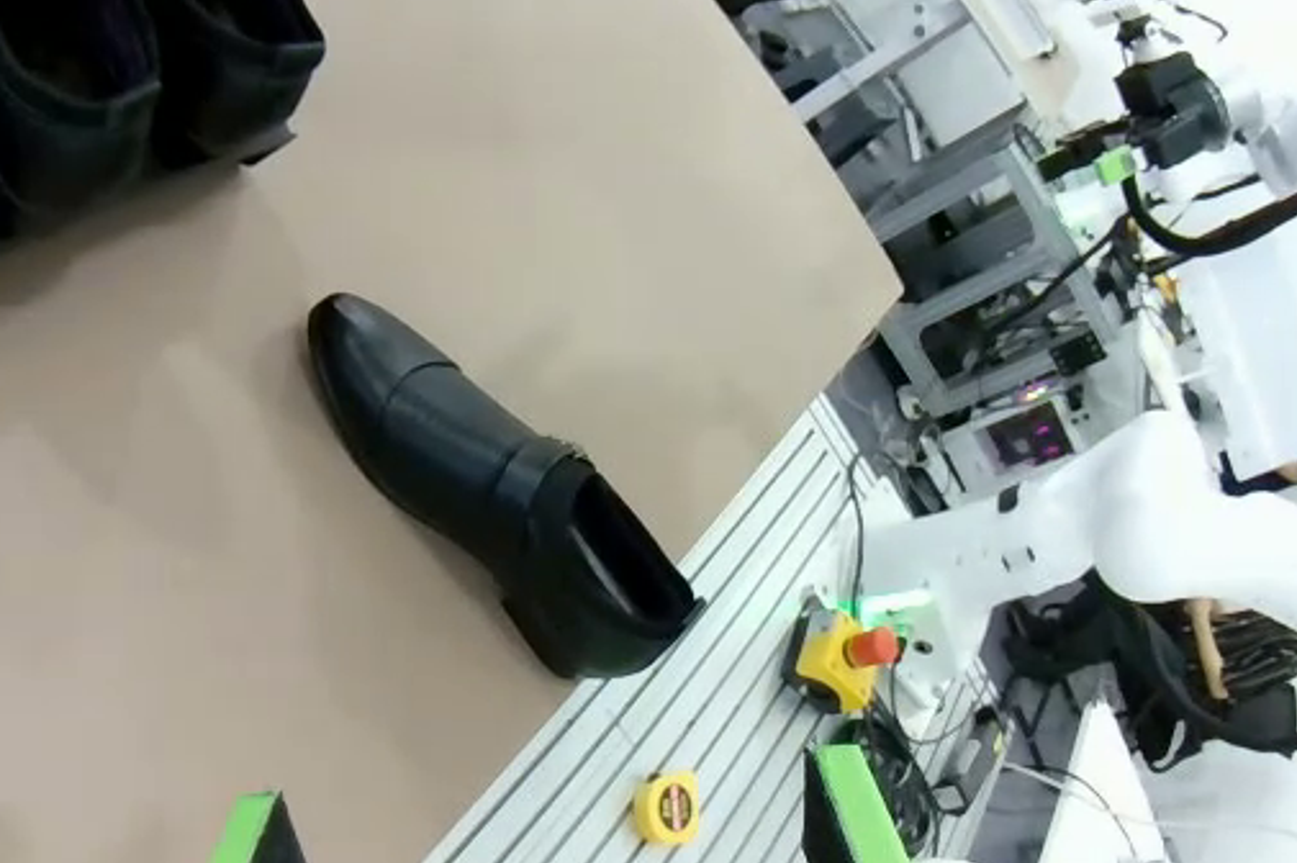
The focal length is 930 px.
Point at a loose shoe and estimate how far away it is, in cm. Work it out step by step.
Position in the image: (496, 486)
Edge pixels: (319, 302), (659, 659)
Size in pixels = √((659 - 319)² + (659 - 302)²) = 493 px
Actual size ≈ 27.0 cm
Depth = focal length × actual size / size in pixels = 930 × 27.0 / 493 = 50.9 cm
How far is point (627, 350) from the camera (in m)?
0.678
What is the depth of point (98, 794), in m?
0.384
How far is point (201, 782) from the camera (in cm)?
41.7
